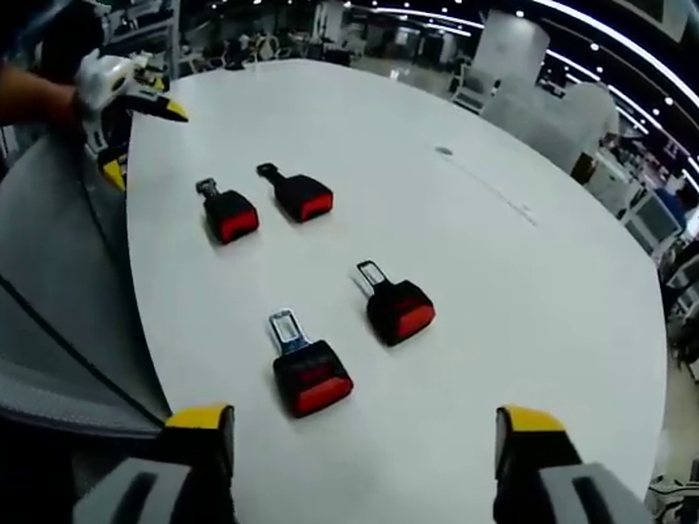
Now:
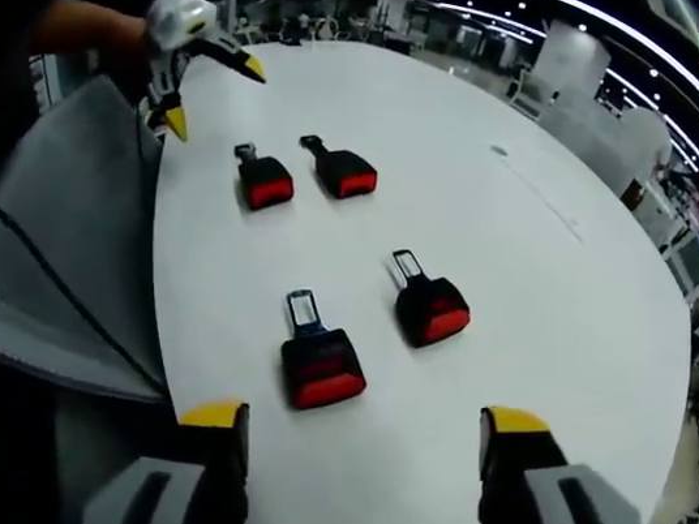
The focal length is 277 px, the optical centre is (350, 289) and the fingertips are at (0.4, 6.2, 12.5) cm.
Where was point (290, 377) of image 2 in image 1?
[284, 389]
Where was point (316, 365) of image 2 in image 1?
[306, 375]
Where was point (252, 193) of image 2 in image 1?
[221, 228]
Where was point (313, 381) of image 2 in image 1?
[306, 390]
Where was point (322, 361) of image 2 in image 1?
[311, 371]
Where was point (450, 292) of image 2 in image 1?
[414, 292]
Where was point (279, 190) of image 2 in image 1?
[245, 222]
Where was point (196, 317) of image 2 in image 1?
[187, 350]
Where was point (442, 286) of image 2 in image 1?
[406, 287]
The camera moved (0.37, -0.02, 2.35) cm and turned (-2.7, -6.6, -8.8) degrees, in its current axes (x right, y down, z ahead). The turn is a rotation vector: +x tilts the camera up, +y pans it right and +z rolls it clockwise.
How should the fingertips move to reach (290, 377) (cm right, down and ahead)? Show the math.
In image 1: (284, 389)
Lens distortion: too large to triangulate
Depth by eye ~ 16.8 cm
Right of the camera ~ -3.9 cm
Down from the camera ~ 5.7 cm
From the fingertips = (right, down, depth) - fingertips = (-3.9, 5.7, 16.8) - (0.4, 6.2, 12.5) = (-4.3, -0.5, 4.3) cm
If I closed now, would that point be between the fingertips? no
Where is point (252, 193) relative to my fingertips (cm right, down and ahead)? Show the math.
In image 1: (221, 228)
Lens distortion: too large to triangulate
Depth by eye ~ 25.0 cm
Right of the camera ~ -9.7 cm
Down from the camera ~ -9.5 cm
From the fingertips = (right, down, depth) - fingertips = (-9.7, -9.5, 25.0) - (0.4, 6.2, 12.5) = (-10.1, -15.7, 12.5) cm
If I closed now, would that point be between the fingertips? no
